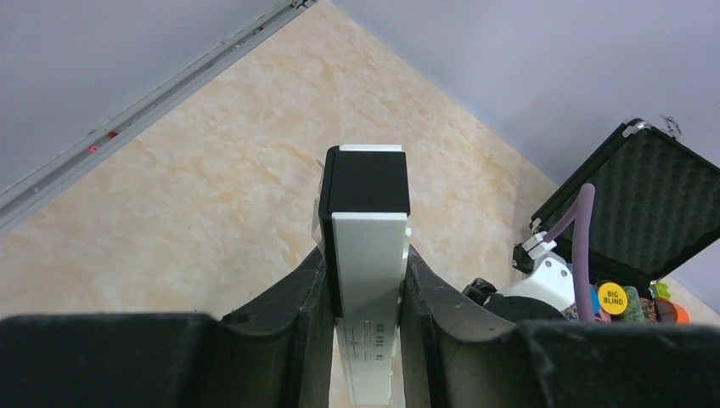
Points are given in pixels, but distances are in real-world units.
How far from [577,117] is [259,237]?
0.584 metres

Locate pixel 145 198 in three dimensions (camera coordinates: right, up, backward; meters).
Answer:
(-0.223, 0.006, -0.369)

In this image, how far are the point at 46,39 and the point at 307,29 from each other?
375mm

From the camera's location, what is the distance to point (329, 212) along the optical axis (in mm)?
91

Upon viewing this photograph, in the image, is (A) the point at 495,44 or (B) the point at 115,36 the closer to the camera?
(B) the point at 115,36

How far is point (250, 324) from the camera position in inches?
2.75

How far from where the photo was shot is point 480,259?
543mm

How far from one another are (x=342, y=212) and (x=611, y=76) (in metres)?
0.665

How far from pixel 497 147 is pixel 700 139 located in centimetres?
31.7

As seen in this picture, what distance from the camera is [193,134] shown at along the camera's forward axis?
1.389 ft

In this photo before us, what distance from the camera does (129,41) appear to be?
38.0 centimetres

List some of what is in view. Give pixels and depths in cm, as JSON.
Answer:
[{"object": "remote control", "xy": [371, 281], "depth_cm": 10.9}]

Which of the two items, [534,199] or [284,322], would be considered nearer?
[284,322]

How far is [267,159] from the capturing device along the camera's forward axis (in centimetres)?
45.3

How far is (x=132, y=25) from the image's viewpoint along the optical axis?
37.1cm

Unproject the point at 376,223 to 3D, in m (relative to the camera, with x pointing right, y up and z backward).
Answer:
(0.003, -0.005, -0.091)

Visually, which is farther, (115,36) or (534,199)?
(534,199)

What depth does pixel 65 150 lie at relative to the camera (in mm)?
365
